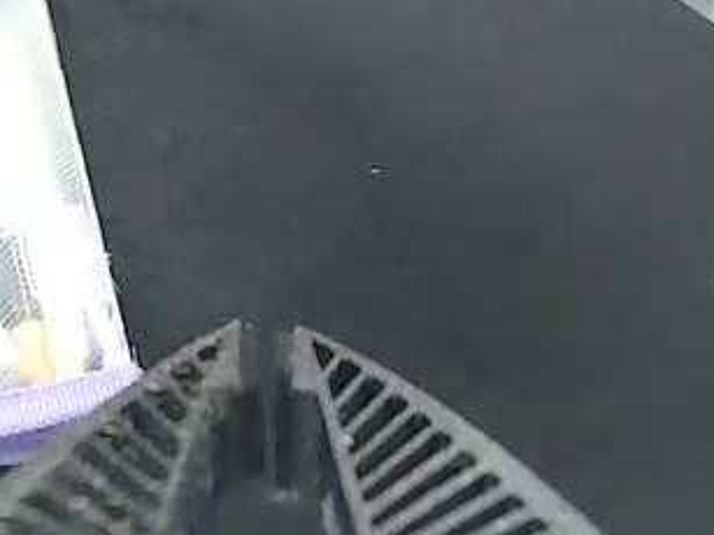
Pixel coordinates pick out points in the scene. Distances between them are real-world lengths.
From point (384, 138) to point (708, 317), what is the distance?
0.398ft

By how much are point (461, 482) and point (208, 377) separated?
0.113ft

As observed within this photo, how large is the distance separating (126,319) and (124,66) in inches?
3.84

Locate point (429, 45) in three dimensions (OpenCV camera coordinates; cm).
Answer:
(2.7, -8.4, 39.4)

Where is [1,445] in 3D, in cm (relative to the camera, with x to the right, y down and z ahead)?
(-8.1, 4.0, 24.4)

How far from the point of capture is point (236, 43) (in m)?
0.36

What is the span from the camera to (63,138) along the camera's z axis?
315 millimetres

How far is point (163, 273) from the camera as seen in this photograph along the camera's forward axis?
298 mm

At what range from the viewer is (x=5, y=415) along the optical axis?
0.801 ft

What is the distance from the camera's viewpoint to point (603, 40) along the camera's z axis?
1.403 ft

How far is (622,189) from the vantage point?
0.38 metres

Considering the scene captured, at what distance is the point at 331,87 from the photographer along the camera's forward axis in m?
0.36

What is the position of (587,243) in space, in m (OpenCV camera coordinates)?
(0.077, -0.008, 0.355)

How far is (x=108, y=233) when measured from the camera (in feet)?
0.98

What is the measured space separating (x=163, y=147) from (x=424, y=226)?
0.282 feet

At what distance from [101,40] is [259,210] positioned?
0.273 ft

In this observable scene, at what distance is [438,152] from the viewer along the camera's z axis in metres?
0.36

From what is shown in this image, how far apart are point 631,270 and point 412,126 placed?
88 millimetres
